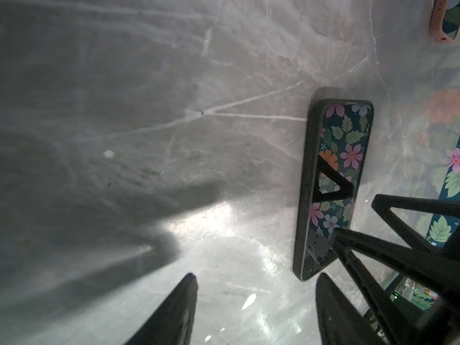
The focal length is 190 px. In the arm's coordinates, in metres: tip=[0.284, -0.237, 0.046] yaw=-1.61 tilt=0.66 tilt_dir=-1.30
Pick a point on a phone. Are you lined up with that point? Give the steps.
Phone: pixel (448, 12)
Going straight down, the gripper lands at: (223, 248)
Gap right in the image ≈ 0.278 m
Gap up in the image ≈ 0.180 m
Image right, in the arm's axes = (cos(yaw), sin(yaw)) = (cos(-1.61), sin(-1.61)) = (-0.039, -0.999)
Image up, in the arm's axes = (-sin(yaw), cos(yaw)) = (0.999, -0.039)
Move = gap right × image right + gap up × image up = 0.278 × (-0.039, -0.999) + 0.180 × (0.999, -0.039) = (0.169, -0.285) m
Goal = tip + move = (0.284, -0.237) + (0.169, -0.285) = (0.453, -0.522) m
Distance to move = √(0.169² + (-0.285)²) = 0.331 m
Lined up (within 0.02 m)? 0.331 ≥ 0.02, so no
